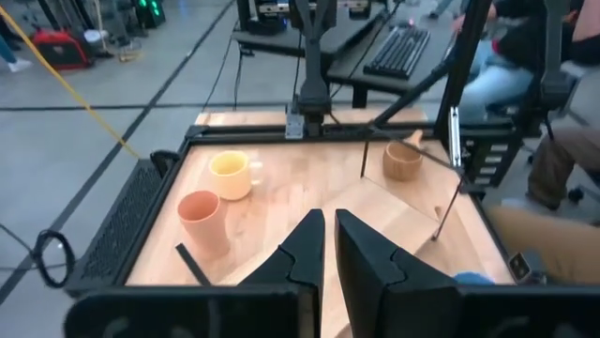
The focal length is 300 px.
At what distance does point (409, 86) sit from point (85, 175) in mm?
2197

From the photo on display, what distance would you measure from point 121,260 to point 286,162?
1.418 ft

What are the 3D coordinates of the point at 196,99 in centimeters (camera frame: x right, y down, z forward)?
(-103.0, -69.8, 294.2)

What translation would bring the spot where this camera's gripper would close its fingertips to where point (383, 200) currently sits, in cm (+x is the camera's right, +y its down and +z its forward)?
(16.1, 4.1, 53.0)

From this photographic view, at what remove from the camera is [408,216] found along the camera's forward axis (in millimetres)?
606

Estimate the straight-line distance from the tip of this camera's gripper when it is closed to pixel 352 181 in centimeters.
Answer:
65.3

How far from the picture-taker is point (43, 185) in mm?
2029

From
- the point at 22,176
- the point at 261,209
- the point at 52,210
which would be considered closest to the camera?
the point at 261,209

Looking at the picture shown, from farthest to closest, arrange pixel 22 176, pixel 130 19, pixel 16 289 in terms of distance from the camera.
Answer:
pixel 130 19
pixel 22 176
pixel 16 289

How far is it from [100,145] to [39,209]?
67.1 cm

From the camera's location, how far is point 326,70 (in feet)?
3.539

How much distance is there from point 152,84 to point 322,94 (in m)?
3.061

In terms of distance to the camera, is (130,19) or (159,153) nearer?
(159,153)

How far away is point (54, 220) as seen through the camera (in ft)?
5.868

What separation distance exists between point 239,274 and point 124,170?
78.03 inches

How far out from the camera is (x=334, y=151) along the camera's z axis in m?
0.845

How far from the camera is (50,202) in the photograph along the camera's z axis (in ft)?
6.233

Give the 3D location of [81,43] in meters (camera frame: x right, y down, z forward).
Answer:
(-2.599, -1.504, 3.524)

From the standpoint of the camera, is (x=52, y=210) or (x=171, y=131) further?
(x=171, y=131)

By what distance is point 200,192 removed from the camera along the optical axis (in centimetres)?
55.6

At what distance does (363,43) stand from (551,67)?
2.166 ft

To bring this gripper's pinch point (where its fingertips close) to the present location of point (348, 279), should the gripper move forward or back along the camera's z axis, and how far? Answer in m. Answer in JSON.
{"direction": "back", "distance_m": 0.024}

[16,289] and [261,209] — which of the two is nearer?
[261,209]

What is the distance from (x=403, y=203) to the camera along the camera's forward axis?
63.3cm

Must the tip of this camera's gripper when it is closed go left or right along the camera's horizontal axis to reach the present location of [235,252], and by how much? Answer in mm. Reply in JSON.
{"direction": "left", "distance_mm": 144}

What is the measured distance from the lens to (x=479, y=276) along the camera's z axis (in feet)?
1.461

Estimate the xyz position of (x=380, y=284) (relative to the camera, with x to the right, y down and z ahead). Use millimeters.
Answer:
(16, 23, 62)
